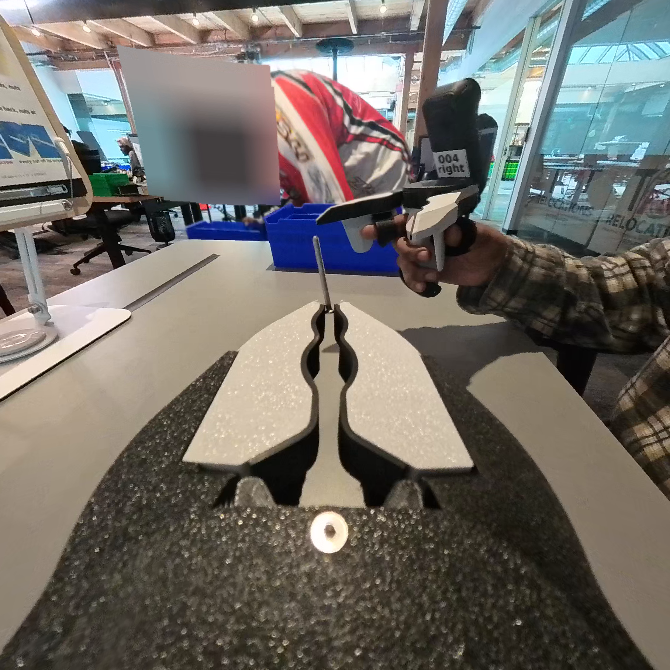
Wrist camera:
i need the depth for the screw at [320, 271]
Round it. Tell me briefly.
The estimated depth of the screw at [320, 271] from the camera is 0.16 m.
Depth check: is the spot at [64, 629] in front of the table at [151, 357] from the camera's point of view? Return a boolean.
true
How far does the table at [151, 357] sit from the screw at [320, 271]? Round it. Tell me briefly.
The 3D distance between the screw at [320, 271] and the table at [151, 357] comes to 0.29 m.
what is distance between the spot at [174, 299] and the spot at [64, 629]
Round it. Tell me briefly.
Straight-line distance, the spot at [174, 299] to the spot at [64, 629]: 0.53 m.
